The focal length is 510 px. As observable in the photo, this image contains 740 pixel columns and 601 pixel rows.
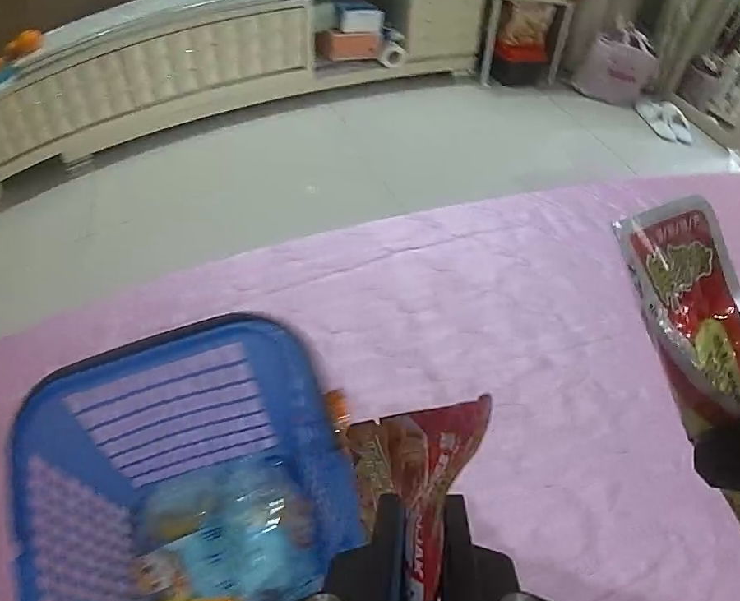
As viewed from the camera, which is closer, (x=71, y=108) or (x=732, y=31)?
(x=71, y=108)

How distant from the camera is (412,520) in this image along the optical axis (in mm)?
101

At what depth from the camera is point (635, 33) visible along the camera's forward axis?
1487mm

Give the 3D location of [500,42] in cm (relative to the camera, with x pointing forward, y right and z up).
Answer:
(155.1, 42.3, 91.4)

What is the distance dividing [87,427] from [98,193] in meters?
1.25

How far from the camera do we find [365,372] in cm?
36.3

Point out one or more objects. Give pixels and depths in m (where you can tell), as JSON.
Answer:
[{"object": "cream cabinet", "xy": [180, 63], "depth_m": 1.239}, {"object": "blue basket", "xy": [180, 400], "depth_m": 0.265}, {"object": "blue-wrapped snack", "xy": [254, 524], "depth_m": 0.264}, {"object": "orange snack stick", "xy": [338, 406]}, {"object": "small red snack packet", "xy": [427, 450]}]

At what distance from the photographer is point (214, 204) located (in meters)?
1.21

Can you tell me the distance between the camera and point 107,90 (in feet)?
3.93

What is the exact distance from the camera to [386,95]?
1.57 meters

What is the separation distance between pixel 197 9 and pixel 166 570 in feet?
4.38

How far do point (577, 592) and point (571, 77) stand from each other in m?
1.88

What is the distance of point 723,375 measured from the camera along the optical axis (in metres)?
0.14

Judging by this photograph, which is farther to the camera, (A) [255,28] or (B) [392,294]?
(A) [255,28]

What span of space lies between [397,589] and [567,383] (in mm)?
310

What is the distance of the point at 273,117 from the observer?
147.8 cm

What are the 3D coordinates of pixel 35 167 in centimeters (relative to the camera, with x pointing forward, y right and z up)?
(139.2, -112.8, 49.0)

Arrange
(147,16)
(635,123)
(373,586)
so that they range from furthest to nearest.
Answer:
(635,123), (147,16), (373,586)
